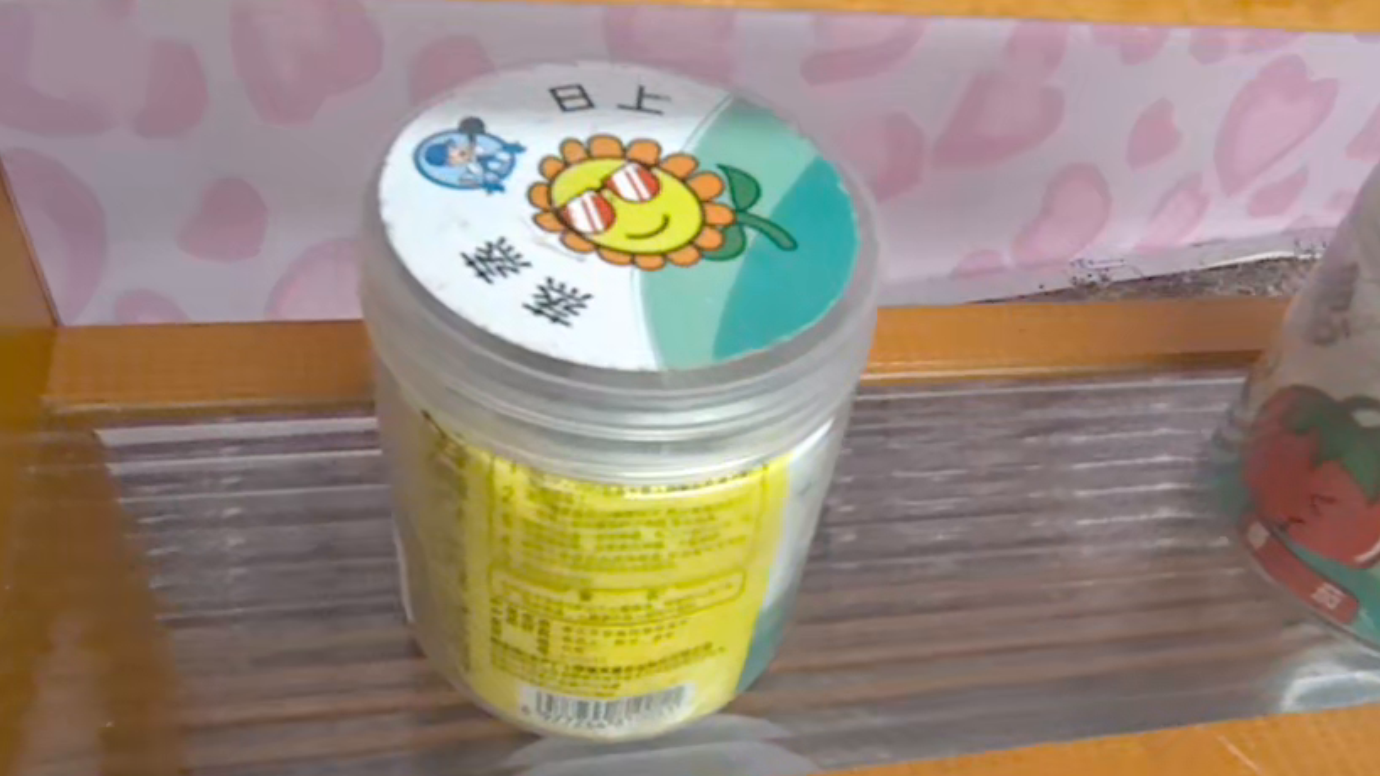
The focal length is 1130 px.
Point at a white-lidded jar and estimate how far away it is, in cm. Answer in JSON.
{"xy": [618, 245], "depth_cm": 16.9}
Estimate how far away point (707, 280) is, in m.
0.168
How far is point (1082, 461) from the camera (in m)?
0.279
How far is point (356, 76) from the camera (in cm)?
40.7
